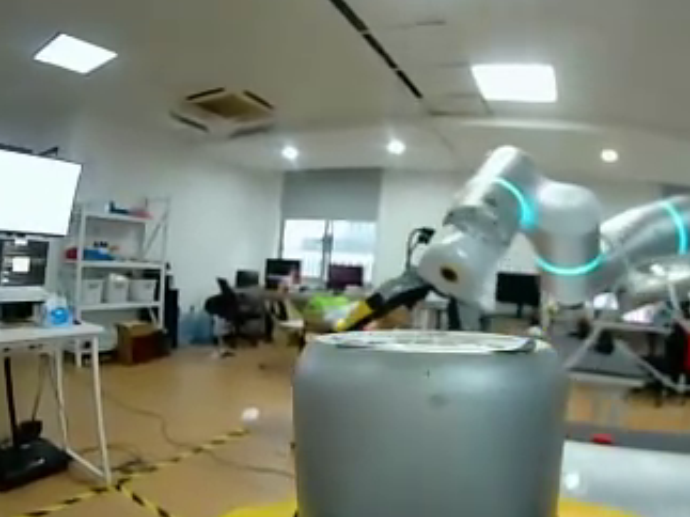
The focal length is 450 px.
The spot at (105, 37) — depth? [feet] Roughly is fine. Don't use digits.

nine feet

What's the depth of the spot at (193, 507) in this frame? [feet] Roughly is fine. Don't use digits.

six feet

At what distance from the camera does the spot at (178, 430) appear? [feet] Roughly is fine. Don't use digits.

nine feet

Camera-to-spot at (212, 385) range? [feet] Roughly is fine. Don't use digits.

twelve feet

